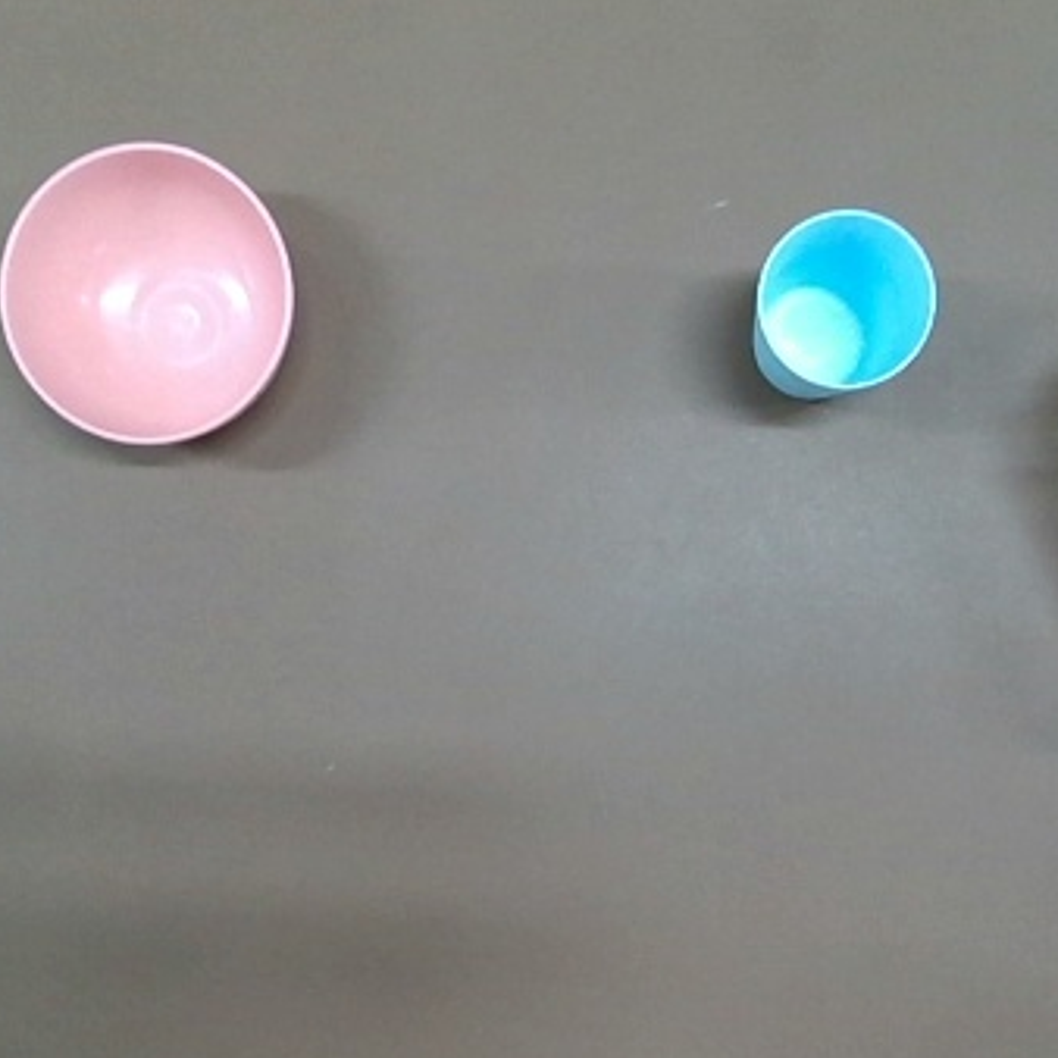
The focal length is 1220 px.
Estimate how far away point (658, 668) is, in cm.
60.6
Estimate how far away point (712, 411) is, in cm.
59.8
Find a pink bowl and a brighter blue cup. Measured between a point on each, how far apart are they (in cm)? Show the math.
Pink bowl: pixel (142, 264), depth ≈ 57.5 cm
Brighter blue cup: pixel (846, 286), depth ≈ 57.5 cm
Difference in the image plane ≈ 33.6 cm
Depth difference = 57.5 - 57.5 = 0.0 cm
Total distance = sqrt(difference in the image plane^2 + depth difference^2) = sqrt(33.6^2 + 0.0^2) = 33.6 cm
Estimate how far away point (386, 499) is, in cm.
60.1
